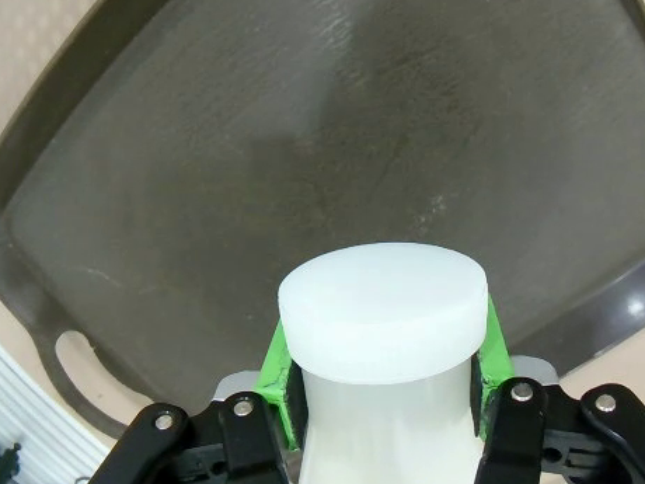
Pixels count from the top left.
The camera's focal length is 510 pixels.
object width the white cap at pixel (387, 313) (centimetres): 4.8
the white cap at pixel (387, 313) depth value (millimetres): 108
